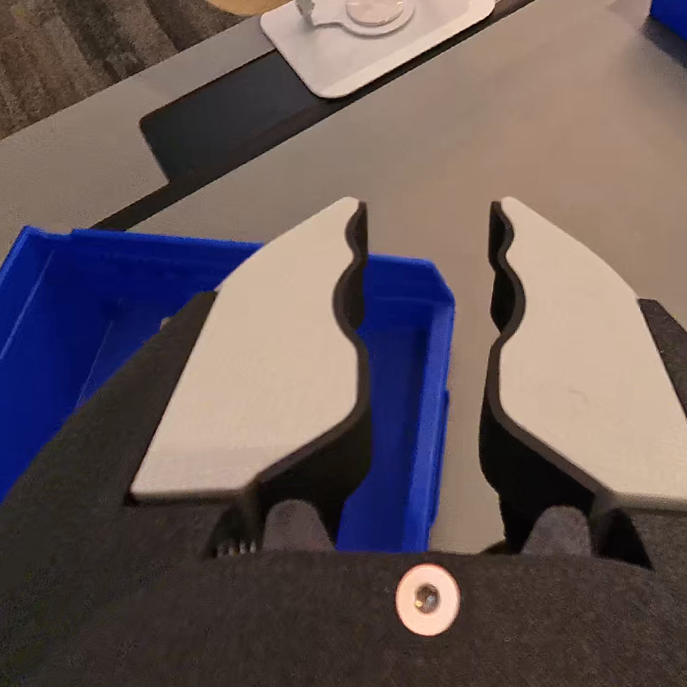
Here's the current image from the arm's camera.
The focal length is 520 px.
nearer of point (524, 286) and point (477, 294):
point (524, 286)
viewer distance to point (209, 505):
7.0 centimetres
distance between point (524, 286) and point (477, 294):
32.3 centimetres
depth at point (147, 450):
7.6 centimetres
depth reading for point (40, 76):
166.4 centimetres
camera range to point (5, 607):
6.5 centimetres
point (314, 342) z distance from camera:
8.7 centimetres
